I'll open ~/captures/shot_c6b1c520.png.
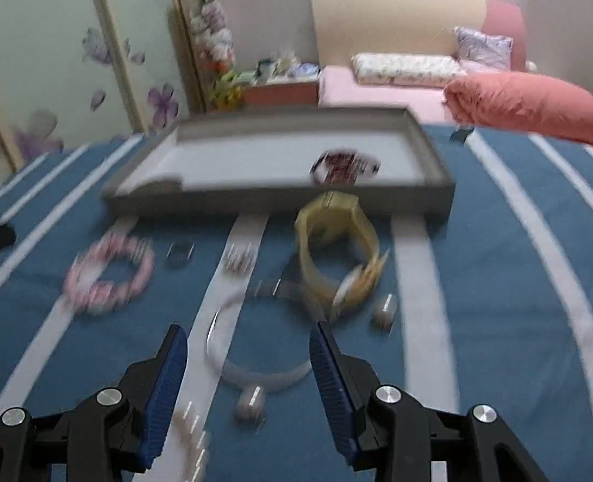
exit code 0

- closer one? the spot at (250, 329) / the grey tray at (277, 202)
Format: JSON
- {"result": "spot at (250, 329)"}
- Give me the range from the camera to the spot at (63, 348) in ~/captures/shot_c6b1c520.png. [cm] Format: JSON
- {"result_cm": 18.6}
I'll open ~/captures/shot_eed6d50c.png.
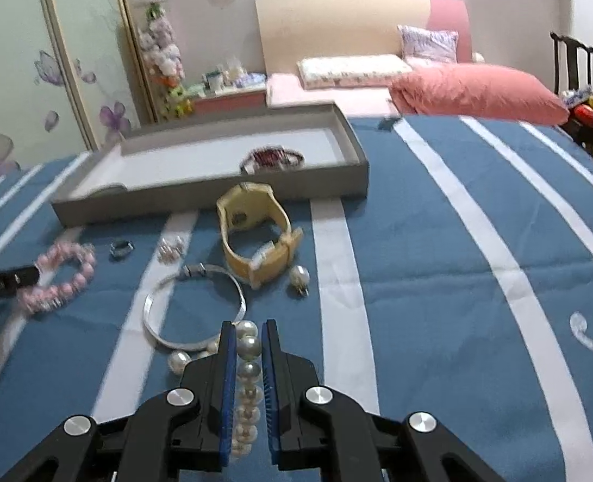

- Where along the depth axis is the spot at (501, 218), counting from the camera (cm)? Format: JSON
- {"result_cm": 26.2}
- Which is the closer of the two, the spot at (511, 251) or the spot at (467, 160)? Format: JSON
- {"result": "spot at (511, 251)"}
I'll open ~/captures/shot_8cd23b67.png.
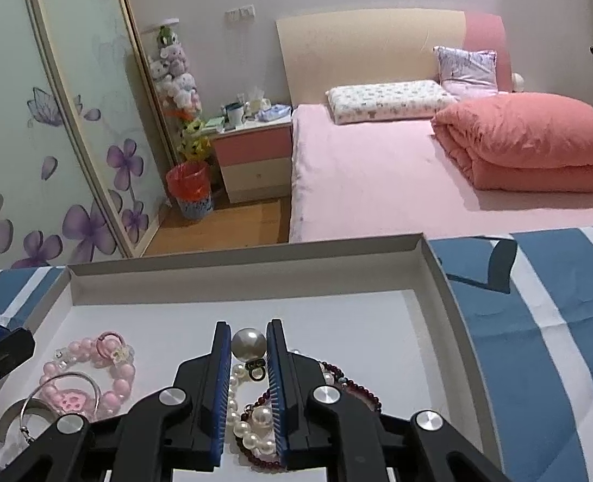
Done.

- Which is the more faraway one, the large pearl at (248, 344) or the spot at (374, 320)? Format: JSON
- {"result": "spot at (374, 320)"}
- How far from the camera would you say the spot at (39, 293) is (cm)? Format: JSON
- {"result_cm": 30.0}
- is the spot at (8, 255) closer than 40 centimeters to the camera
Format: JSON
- {"result": false}
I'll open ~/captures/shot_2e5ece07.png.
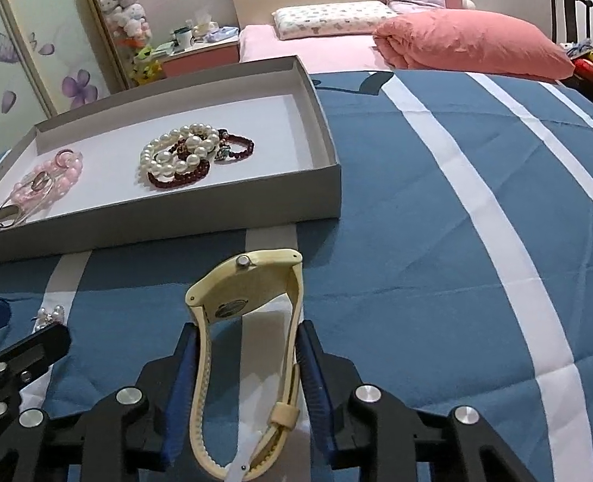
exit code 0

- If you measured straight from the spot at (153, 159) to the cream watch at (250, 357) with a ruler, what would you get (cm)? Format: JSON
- {"result_cm": 17.2}
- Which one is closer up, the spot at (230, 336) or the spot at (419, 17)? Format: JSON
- {"result": "spot at (230, 336)"}
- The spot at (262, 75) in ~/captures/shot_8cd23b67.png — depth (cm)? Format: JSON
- {"result_cm": 186.5}
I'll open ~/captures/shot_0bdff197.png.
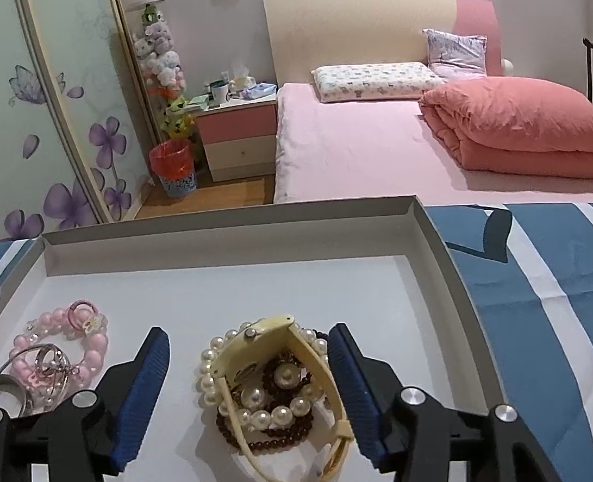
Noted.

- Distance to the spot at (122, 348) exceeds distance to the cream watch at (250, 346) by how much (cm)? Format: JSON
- {"result_cm": 4.2}
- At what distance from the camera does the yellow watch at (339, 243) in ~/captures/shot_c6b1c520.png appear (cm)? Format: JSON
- {"result_cm": 25.2}
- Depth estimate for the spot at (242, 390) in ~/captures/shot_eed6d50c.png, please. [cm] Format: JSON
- {"result_cm": 11.3}
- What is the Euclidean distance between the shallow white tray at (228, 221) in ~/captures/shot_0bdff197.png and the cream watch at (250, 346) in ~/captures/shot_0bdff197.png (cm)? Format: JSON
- {"result_cm": 12.0}
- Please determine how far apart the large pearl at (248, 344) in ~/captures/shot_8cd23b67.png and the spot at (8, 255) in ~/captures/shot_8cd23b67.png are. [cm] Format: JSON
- {"result_cm": 118.9}
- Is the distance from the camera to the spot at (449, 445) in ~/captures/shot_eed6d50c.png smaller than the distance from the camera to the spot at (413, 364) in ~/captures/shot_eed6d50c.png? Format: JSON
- {"result": true}
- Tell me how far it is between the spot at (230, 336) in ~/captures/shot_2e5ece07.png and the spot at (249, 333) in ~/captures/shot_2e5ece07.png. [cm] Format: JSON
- {"result_cm": 0.8}
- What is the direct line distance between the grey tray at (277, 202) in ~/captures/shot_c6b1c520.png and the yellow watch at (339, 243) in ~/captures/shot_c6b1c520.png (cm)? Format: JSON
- {"result_cm": 6.0}
